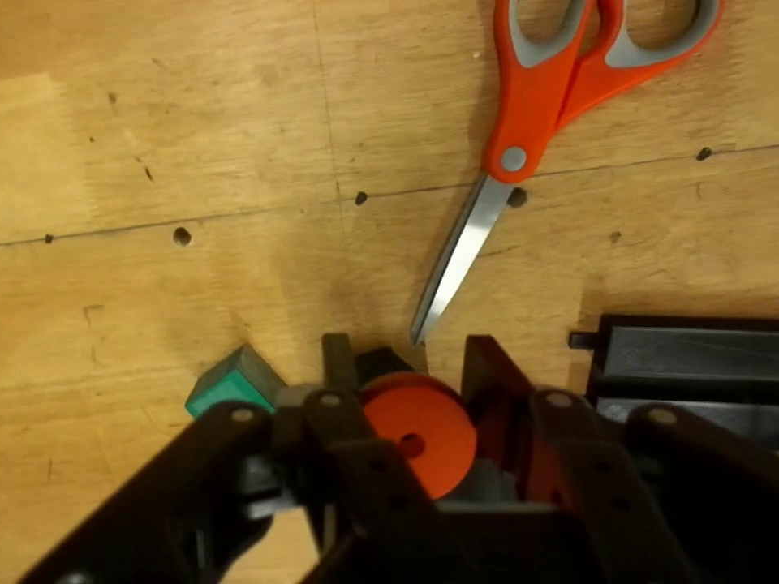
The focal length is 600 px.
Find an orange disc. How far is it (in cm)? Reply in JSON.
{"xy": [417, 416], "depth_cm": 15.6}
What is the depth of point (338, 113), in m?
0.265
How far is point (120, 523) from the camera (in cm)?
8.9
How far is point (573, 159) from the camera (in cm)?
26.1
